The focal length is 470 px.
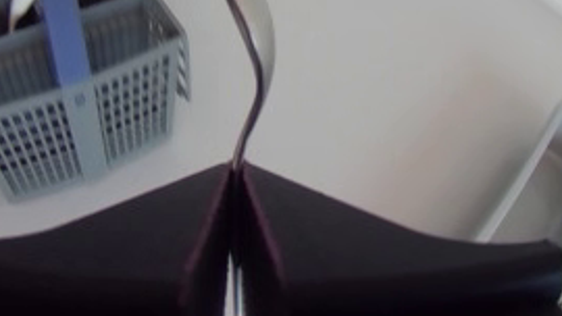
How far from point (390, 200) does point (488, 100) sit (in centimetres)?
18.1

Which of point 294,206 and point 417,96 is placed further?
point 417,96

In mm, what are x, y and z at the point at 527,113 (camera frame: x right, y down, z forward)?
(273, -36, 474)

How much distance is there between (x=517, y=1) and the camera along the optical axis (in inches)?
23.29

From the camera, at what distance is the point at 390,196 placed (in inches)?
15.31

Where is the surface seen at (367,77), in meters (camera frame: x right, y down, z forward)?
(0.085, -0.076, 0.453)

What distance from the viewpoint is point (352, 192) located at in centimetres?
38.4

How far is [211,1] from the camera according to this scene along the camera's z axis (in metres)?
0.464

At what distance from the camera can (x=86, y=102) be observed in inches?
10.14

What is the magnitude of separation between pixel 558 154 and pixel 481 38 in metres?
0.176

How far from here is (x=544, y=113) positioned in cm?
48.1

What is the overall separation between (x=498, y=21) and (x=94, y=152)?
0.508 m

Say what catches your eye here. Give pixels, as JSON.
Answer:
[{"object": "metal spoon", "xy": [259, 46]}]

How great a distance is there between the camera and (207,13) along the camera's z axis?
45.3 centimetres

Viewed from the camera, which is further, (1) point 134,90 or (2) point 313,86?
(2) point 313,86

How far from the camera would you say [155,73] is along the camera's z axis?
292 millimetres

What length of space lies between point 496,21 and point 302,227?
1.926ft

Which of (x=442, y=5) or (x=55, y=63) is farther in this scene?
(x=442, y=5)
